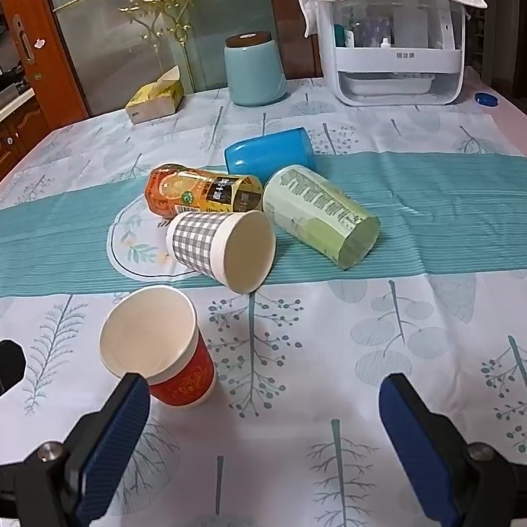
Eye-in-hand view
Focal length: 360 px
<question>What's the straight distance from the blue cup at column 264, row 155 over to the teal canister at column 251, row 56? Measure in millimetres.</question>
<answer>The estimated distance from the teal canister at column 251, row 56 to the blue cup at column 264, row 155 is 300mm.</answer>
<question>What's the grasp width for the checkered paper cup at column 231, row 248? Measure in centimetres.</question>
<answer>A grasp on the checkered paper cup at column 231, row 248 requires a jaw opening of about 6.0cm.</answer>
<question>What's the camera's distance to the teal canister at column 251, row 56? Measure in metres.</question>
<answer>The distance between the lens and the teal canister at column 251, row 56 is 0.552m.</answer>
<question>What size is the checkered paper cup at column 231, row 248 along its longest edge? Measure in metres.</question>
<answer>Measured end to end, the checkered paper cup at column 231, row 248 is approximately 0.096m.</answer>
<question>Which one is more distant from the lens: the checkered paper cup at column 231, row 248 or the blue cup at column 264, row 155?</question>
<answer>From the camera's viewpoint, the farther of the checkered paper cup at column 231, row 248 and the blue cup at column 264, row 155 is the blue cup.</answer>
